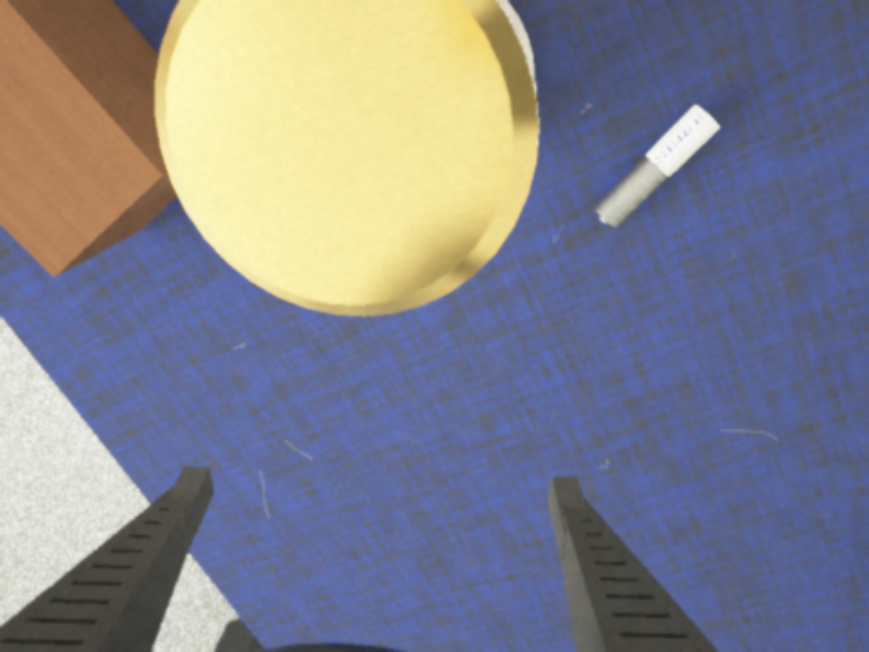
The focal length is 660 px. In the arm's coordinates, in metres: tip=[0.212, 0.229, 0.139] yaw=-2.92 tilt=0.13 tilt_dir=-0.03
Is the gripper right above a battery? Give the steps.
Battery: at (655, 167)
Going straight down, the gripper lands at: (442, 292)
Offset right in the image ≈ 0.068 m
Offset up in the image ≈ 0.053 m
Image right, in the arm's axes = (cos(yaw), sin(yaw)) = (cos(-2.92), sin(-2.92)) = (-0.976, -0.220)
Image up, in the arm's axes = (-sin(yaw), cos(yaw)) = (0.220, -0.976)
Move = offset right × image right + offset up × image up = 0.068 × (-0.976, -0.220) + 0.053 × (0.220, -0.976) = (-0.055, -0.067) m
Goal = tip + move = (0.212, 0.229) + (-0.055, -0.067) = (0.157, 0.162) m
Length of the move = √((-0.055)² + (-0.067)²) = 0.087 m
Lined up (within 0.02 m)? 0.087 ≥ 0.02, so no
